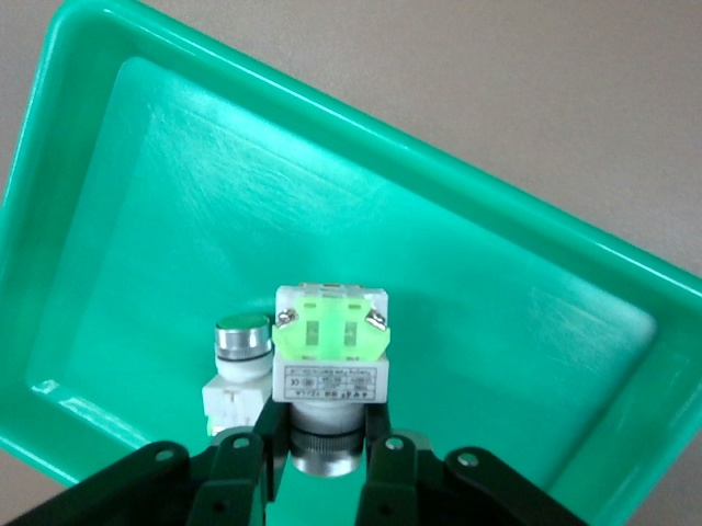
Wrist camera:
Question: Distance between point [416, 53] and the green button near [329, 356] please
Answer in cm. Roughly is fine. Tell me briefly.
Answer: Straight-line distance, point [416, 53] to the green button near [329, 356]: 14 cm.

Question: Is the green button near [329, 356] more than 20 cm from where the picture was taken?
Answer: no

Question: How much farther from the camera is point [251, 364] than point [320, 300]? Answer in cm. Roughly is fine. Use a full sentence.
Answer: Subtracting the depth of point [320, 300] from that of point [251, 364] gives 7 cm.

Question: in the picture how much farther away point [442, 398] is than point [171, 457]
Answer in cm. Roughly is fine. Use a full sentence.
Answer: From the camera, point [442, 398] is more distant than point [171, 457] by 11 cm.

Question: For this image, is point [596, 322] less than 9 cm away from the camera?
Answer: no

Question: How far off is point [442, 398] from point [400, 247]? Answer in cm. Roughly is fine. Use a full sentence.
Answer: distance from point [400, 247] to point [442, 398] is roughly 8 cm

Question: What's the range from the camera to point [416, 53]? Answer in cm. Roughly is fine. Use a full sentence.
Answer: Point [416, 53] sits 19 cm from the camera.

